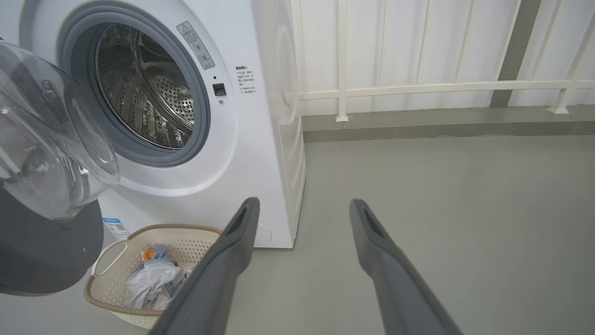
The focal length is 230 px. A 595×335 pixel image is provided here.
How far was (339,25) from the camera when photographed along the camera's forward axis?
40.65 inches

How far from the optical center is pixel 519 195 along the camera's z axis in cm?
71.3

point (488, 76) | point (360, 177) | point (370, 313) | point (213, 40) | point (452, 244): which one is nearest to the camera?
point (213, 40)

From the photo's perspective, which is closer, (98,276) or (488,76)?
(98,276)

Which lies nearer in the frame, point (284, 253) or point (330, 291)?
point (330, 291)

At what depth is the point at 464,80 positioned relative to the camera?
112.2 centimetres

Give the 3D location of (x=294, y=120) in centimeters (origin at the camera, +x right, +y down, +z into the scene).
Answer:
(-0.9, -13.9, 69.7)

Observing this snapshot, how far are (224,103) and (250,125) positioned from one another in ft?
0.22

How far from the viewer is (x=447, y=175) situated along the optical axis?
852mm

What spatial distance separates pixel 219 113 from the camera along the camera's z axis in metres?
0.46

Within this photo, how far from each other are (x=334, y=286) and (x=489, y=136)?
107.8cm

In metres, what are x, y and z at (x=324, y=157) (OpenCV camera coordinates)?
(0.128, -0.043, 1.083)

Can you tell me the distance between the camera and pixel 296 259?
611 mm

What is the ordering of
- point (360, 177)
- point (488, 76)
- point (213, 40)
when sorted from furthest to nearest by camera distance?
point (488, 76) > point (360, 177) > point (213, 40)

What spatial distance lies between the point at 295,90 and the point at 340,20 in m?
0.53

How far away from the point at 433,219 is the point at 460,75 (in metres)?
0.85

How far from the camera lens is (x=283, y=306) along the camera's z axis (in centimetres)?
50.9

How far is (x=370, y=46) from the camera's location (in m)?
1.10

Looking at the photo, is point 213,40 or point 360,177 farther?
point 360,177

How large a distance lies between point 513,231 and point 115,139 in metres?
1.04

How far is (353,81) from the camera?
118.7 centimetres

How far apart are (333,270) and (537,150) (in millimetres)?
1037

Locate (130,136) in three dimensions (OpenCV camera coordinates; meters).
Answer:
(-0.397, -0.071, 0.535)
